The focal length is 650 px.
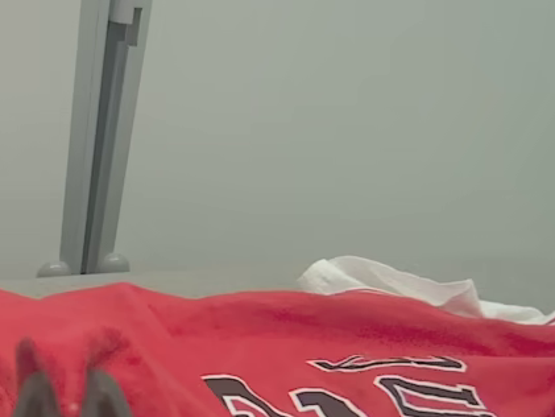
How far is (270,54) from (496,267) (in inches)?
12.70

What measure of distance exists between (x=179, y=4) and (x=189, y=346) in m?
0.449

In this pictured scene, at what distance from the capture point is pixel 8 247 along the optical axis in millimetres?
648

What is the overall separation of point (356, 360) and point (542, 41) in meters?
0.736

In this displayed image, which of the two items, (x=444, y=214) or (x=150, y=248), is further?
(x=444, y=214)

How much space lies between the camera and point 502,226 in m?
1.083

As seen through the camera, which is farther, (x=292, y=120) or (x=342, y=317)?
(x=292, y=120)

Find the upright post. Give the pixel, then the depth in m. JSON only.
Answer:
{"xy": [108, 49], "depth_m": 0.653}

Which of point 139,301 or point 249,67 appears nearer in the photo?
point 139,301

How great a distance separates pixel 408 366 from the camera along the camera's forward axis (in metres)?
0.321

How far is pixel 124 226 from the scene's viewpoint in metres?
0.732

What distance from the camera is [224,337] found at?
334 millimetres

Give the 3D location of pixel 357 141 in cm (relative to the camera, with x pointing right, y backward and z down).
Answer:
(8.9, -86.6, -7.5)

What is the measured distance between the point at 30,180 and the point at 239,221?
10.64 inches

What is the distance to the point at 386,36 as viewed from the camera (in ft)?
2.715

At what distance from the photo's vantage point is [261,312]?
348 mm

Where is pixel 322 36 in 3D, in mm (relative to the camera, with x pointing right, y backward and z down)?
(40, -779, -179)

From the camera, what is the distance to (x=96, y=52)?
2.101 feet
